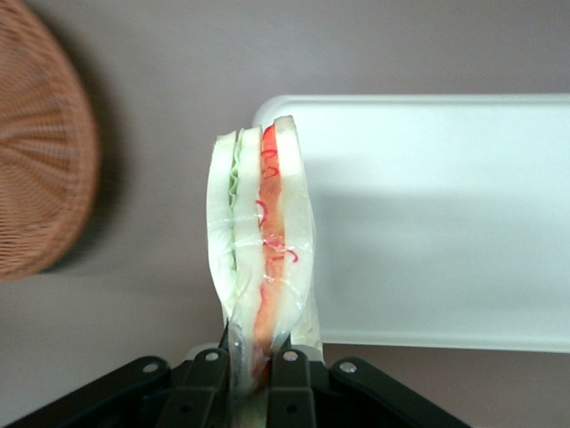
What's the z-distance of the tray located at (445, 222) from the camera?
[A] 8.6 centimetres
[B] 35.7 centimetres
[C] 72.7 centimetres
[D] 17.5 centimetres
[B]
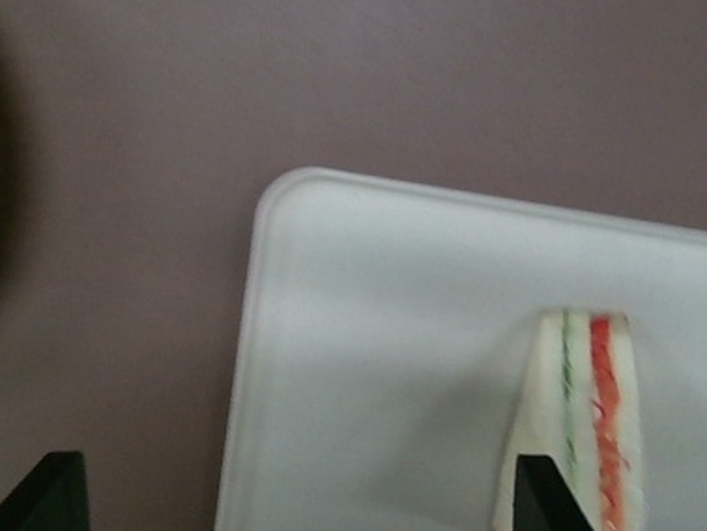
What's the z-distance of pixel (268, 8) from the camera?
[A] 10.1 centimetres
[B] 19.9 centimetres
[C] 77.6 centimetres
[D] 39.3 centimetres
[D]
